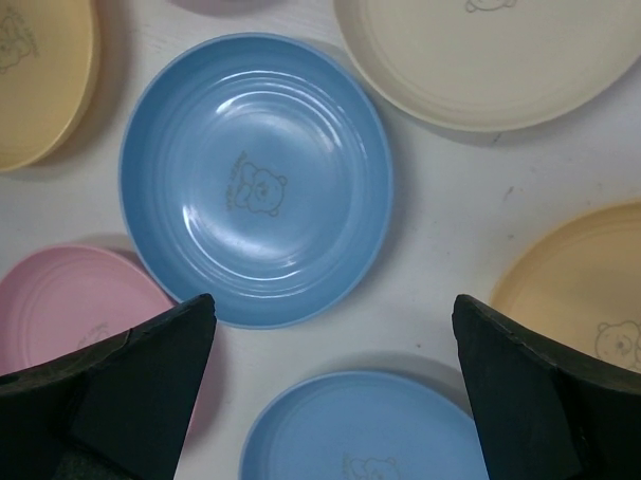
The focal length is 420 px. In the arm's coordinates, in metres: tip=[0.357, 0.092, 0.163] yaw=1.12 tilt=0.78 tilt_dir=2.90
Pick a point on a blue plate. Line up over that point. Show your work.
Blue plate: at (255, 174)
Where the gripper would land: (384, 254)
Gap right in the picture ≈ -0.093 m
Gap up in the picture ≈ 0.056 m
Picture right, in the arm's axes = (cos(yaw), sin(yaw)) = (cos(1.12), sin(1.12)) = (0.436, 0.900)
Picture up, in the arm's axes = (-sin(yaw), cos(yaw)) = (-0.900, 0.436)
Move = gap right × picture right + gap up × picture up = -0.093 × (0.436, 0.900) + 0.056 × (-0.900, 0.436) = (-0.091, -0.059) m
Target = tip + move = (0.357, 0.092) + (-0.091, -0.059) = (0.266, 0.033) m
Distance to move = √((-0.091)² + (-0.059)²) = 0.108 m
Lined up before the move (within 0.02 m)? 0.108 ≥ 0.02, so no
